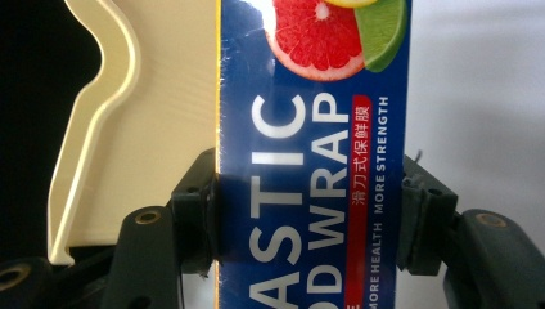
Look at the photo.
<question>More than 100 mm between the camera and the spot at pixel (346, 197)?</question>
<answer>No.</answer>
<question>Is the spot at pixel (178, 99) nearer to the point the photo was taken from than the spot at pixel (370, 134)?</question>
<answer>No.</answer>
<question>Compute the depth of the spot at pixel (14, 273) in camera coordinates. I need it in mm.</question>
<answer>Approx. 53 mm.</answer>
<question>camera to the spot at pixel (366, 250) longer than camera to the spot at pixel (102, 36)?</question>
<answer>No.</answer>
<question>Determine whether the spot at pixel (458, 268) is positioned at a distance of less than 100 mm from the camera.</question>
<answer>Yes.</answer>
